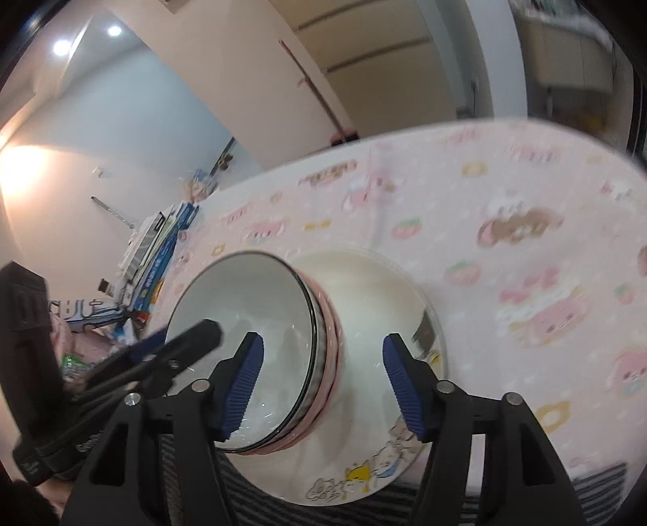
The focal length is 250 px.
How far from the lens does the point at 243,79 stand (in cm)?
120.0

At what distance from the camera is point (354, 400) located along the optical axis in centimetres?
17.4

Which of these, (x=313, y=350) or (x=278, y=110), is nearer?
(x=313, y=350)

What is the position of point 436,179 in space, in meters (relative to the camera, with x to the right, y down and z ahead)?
(0.132, -0.108, 0.254)

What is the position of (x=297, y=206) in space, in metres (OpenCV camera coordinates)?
(-0.038, -0.096, 0.350)

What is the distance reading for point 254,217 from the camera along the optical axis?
39.5cm

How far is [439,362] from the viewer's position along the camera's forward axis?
0.416ft

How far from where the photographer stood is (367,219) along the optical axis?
27.2 cm

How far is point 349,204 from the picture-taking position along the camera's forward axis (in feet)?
0.984

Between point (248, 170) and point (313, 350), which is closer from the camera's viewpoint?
point (313, 350)

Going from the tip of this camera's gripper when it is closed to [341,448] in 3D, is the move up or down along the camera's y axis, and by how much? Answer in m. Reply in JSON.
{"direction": "down", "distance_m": 0.094}

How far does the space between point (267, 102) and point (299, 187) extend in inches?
57.71

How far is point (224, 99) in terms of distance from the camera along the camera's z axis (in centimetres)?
133.1

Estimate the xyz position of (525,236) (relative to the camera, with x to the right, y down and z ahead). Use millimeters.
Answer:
(187, -33, 172)

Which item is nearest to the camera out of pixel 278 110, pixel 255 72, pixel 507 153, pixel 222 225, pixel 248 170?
pixel 507 153

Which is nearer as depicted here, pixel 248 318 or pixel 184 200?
pixel 248 318

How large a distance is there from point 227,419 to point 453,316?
0.177m

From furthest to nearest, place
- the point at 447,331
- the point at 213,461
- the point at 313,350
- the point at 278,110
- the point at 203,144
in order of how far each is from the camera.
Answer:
1. the point at 203,144
2. the point at 278,110
3. the point at 447,331
4. the point at 313,350
5. the point at 213,461

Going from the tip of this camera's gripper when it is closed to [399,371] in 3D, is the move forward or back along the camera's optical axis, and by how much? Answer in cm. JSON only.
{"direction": "back", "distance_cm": 3.8}

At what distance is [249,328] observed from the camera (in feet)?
0.492

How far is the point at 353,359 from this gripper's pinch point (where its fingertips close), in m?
0.077

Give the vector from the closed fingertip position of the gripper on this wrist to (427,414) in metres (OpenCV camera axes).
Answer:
(0.032, 0.008, -0.065)

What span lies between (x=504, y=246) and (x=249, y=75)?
172.3 centimetres

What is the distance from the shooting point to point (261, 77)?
1199mm

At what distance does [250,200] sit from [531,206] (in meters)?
0.436

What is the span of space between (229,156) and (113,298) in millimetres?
3069

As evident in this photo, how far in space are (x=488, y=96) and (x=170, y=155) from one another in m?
3.080
